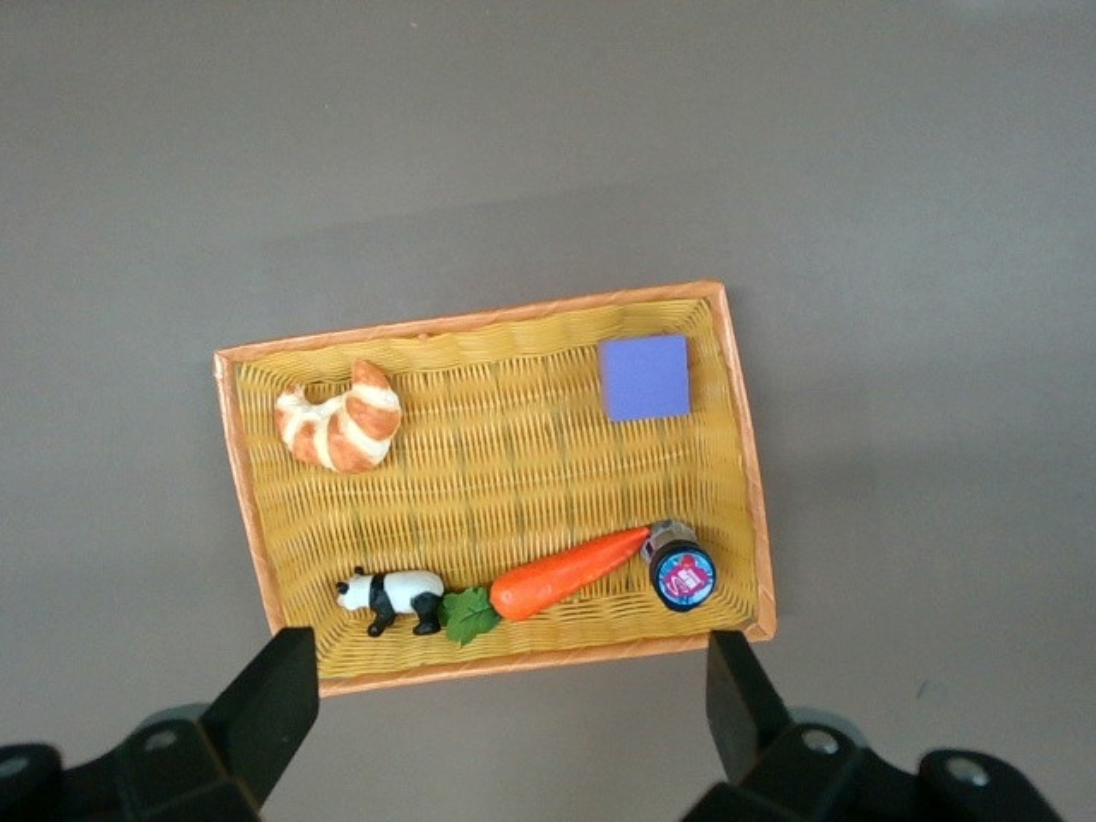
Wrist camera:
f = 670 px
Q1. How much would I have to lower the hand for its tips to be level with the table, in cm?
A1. 40.7 centimetres.

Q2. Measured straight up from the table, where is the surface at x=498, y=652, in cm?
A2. 5.1 centimetres.

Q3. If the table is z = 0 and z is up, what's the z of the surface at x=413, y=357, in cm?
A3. 2.4 centimetres.

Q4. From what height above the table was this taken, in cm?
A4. 56.5 centimetres.

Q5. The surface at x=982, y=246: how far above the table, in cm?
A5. 0.0 centimetres.

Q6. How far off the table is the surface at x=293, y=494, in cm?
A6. 2.3 centimetres.

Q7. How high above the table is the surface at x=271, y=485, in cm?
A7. 3.6 centimetres.

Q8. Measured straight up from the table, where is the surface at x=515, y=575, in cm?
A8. 3.1 centimetres.

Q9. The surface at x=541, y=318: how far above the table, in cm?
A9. 5.0 centimetres.

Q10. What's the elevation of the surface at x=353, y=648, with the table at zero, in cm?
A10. 3.5 centimetres.

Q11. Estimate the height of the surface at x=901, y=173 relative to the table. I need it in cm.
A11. 0.0 centimetres.

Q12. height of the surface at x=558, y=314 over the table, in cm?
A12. 5.4 centimetres.

